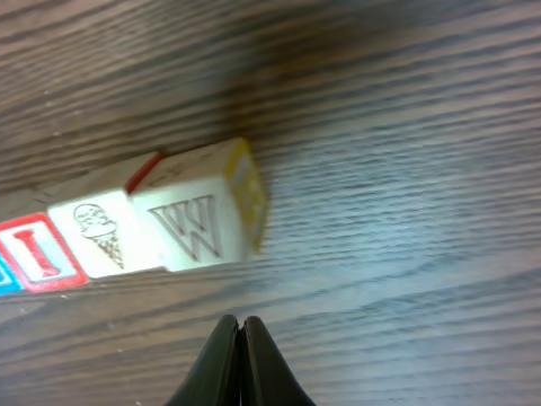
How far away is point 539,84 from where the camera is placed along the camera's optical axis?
0.337 feet

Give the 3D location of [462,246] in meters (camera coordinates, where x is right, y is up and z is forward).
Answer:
(0.065, -0.015, 0.129)

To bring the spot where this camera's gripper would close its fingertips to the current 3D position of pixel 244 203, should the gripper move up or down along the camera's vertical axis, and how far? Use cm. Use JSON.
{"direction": "up", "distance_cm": 3.4}

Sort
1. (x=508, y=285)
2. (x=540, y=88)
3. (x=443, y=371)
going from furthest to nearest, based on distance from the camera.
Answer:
(x=443, y=371), (x=508, y=285), (x=540, y=88)

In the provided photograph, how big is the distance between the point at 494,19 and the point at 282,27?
0.176 ft

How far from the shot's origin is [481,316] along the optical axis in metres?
0.142

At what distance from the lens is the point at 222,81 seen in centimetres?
11.2

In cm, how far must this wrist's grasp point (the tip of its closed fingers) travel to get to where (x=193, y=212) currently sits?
3.5

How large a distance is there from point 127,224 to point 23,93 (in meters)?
0.066

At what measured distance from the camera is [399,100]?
0.109 m

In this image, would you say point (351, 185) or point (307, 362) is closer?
point (351, 185)

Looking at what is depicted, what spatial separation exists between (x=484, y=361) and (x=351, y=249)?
74 millimetres

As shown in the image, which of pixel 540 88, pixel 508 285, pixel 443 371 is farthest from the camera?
pixel 443 371

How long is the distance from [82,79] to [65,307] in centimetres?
11.7

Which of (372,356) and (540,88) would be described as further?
(372,356)

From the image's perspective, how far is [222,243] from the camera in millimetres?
104

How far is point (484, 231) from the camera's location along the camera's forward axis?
0.125 m

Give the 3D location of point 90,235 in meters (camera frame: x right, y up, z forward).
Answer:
(-0.056, -0.010, 0.110)

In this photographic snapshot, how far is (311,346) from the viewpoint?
6.41 inches

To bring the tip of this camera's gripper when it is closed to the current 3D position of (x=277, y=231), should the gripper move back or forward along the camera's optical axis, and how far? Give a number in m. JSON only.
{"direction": "forward", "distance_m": 0.042}

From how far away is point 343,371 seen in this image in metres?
0.167

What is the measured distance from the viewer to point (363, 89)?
0.109 metres

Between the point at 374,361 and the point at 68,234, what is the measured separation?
0.133 metres

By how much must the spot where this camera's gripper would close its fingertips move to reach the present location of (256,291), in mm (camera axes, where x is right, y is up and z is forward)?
(2, -2, 57)

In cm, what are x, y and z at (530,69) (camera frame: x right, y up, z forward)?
(6.8, 3.5, 10.1)
